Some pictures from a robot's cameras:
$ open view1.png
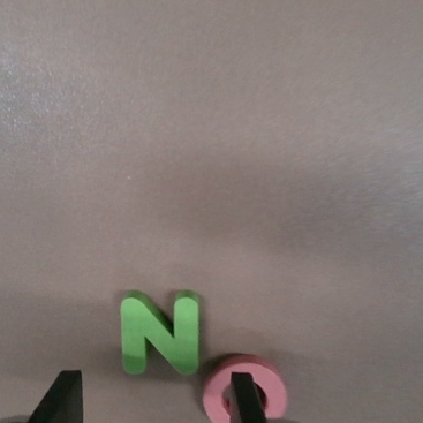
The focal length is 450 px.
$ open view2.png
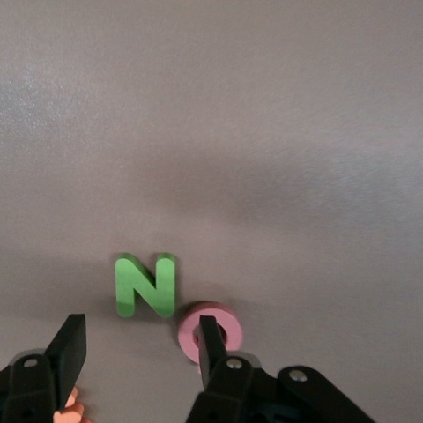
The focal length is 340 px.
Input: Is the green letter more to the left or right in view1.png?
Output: left
